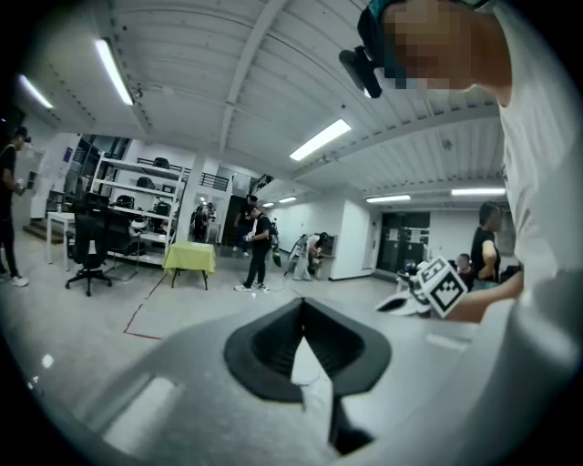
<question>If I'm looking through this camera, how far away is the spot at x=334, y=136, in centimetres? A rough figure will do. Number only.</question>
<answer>152</answer>
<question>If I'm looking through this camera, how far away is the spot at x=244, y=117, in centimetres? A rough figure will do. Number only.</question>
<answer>181</answer>
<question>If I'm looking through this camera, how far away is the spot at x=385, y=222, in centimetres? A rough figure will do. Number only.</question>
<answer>485</answer>
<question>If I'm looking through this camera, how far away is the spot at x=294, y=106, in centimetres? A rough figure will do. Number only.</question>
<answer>153</answer>
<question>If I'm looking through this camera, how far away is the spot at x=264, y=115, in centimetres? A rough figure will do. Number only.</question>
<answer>174</answer>
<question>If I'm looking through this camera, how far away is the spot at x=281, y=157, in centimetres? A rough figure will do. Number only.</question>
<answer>296</answer>
